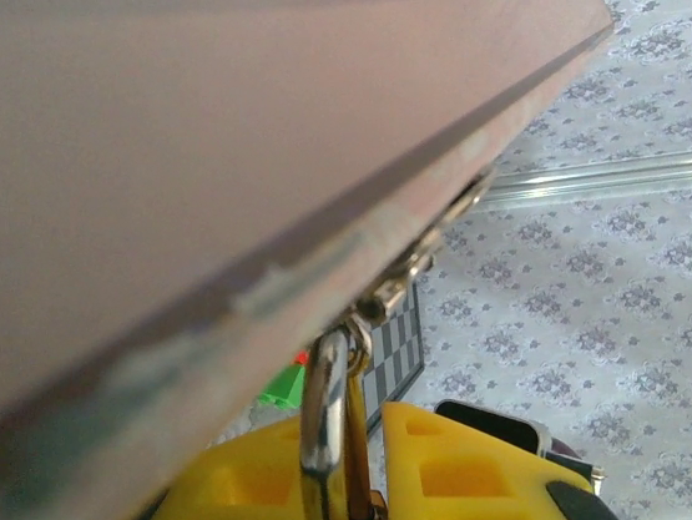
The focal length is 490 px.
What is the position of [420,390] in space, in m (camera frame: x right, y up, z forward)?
(0.114, -0.199, 0.751)

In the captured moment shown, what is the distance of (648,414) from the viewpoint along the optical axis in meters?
0.642

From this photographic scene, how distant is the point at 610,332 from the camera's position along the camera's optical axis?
0.690 m

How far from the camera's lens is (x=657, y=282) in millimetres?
690

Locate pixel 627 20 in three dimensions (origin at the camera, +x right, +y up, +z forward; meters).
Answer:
(0.288, 0.245, 0.489)

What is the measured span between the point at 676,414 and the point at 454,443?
71.5 centimetres

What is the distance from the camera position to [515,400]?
0.703 metres

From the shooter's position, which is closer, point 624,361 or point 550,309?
point 624,361

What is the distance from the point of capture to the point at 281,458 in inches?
2.80

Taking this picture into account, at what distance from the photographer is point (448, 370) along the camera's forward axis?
29.46 inches

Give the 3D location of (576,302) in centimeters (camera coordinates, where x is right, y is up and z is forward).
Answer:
(33.9, -6.2, 71.8)

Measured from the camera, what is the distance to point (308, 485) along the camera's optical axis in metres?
0.062

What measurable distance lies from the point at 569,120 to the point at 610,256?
0.717 ft

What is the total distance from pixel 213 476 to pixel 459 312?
734 mm

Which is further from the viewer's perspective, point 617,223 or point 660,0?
point 617,223

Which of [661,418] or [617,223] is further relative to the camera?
[617,223]

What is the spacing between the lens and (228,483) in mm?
70

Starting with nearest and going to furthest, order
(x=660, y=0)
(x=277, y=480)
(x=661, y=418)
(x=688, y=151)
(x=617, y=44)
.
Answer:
(x=277, y=480) → (x=660, y=0) → (x=617, y=44) → (x=661, y=418) → (x=688, y=151)

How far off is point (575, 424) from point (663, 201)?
13.96 inches

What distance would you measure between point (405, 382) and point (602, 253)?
0.359 m

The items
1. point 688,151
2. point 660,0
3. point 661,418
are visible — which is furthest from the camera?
point 688,151

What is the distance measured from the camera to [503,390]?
713 millimetres

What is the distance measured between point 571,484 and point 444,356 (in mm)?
716
